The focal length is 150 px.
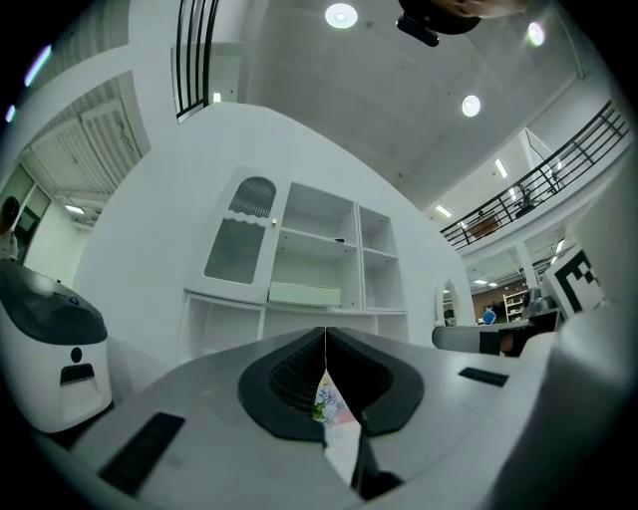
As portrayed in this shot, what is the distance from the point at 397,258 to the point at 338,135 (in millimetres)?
4759

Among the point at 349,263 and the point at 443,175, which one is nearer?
the point at 349,263

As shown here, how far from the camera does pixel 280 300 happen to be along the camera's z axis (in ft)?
1.460

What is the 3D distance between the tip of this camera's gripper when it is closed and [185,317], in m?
0.557

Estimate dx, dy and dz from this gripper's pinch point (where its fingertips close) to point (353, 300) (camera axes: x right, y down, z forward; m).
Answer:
(0.144, 0.163, 0.564)

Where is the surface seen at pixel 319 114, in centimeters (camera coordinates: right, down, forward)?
(-3.6, -393.6, 331.3)

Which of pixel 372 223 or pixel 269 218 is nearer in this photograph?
pixel 269 218

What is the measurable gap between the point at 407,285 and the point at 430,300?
340 mm

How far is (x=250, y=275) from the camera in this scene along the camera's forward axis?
0.499m

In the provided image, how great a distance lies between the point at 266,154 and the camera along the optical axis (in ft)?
3.605

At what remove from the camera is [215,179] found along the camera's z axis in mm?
831

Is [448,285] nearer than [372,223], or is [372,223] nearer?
[372,223]

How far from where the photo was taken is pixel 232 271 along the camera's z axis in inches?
18.99

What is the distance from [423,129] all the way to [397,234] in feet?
16.043

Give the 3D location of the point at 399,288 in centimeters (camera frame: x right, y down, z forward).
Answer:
(43.3, 19.1, 76.4)

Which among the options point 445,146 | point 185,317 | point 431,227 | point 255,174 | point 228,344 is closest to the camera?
point 185,317

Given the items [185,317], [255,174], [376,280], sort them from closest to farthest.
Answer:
1. [185,317]
2. [255,174]
3. [376,280]

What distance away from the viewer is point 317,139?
60.71 inches

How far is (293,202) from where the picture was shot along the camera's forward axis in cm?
87.9

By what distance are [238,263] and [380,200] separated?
1.430 meters

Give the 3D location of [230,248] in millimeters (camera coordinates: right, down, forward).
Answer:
(-333, -20, 508)

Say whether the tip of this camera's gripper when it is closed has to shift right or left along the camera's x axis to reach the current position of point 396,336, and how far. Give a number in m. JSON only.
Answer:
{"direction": "right", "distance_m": 0.402}

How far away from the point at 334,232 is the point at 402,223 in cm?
87.5

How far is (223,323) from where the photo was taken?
595mm

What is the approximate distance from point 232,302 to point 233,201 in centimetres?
41.9

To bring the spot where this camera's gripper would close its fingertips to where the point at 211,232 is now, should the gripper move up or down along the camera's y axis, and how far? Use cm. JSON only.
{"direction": "up", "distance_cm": 13.5}

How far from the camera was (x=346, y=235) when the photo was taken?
880 mm
